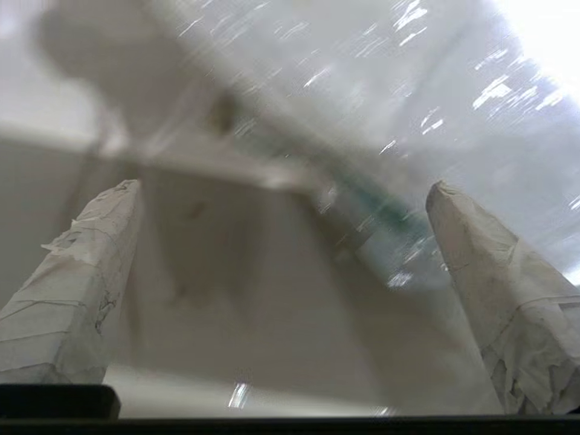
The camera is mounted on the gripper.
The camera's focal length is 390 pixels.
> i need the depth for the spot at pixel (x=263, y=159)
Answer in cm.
The spot at pixel (x=263, y=159) has a depth from the camera of 23.6cm.
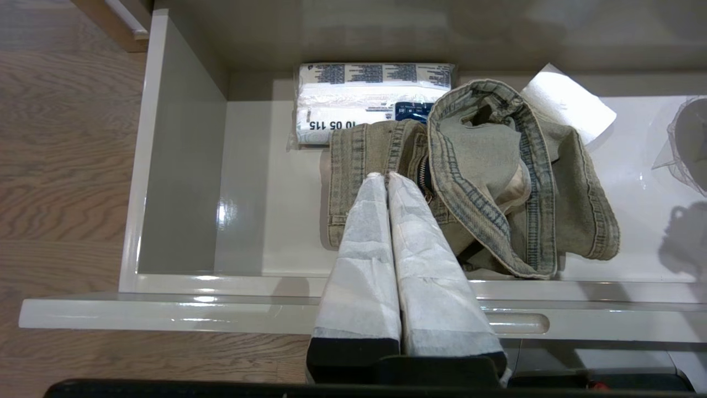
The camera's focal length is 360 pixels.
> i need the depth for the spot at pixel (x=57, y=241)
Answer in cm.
The spot at pixel (x=57, y=241) has a depth from the camera of 84.3cm.
